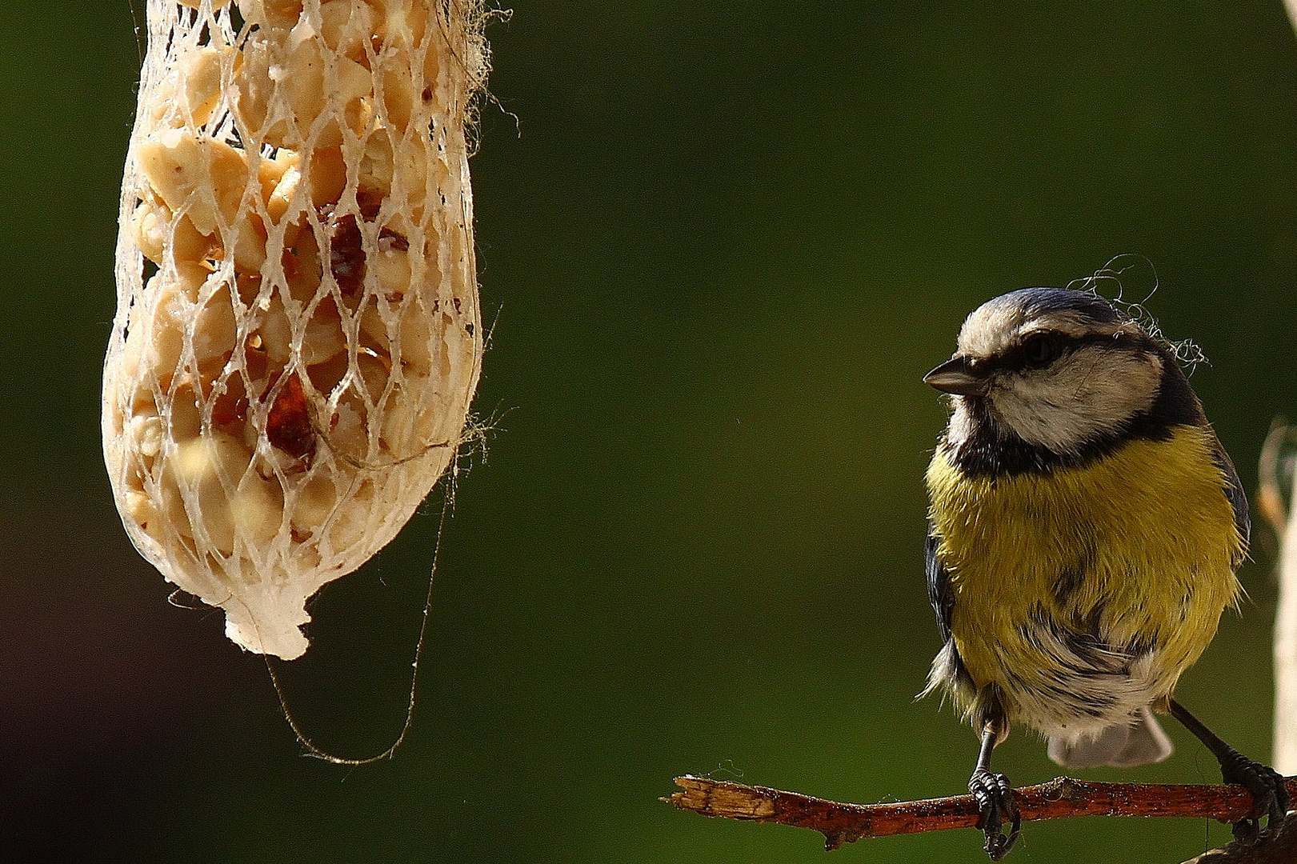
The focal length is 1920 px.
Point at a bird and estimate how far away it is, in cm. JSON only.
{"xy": [1079, 542], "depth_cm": 32.4}
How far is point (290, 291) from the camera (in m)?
0.278
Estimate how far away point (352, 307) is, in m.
0.282
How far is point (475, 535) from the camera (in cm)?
46.8
